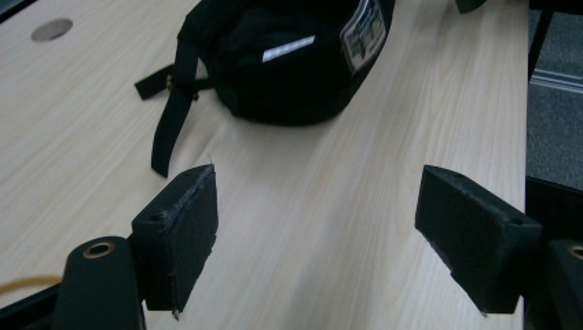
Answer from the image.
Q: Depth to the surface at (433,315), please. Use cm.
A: 16.6 centimeters
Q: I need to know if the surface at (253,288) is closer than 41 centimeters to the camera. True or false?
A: true
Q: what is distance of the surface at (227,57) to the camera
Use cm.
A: 27.0 centimeters
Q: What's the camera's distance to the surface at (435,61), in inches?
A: 11.0 inches
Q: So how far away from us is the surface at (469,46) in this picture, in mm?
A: 286 millimeters
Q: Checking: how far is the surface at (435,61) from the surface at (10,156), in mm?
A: 386 millimeters
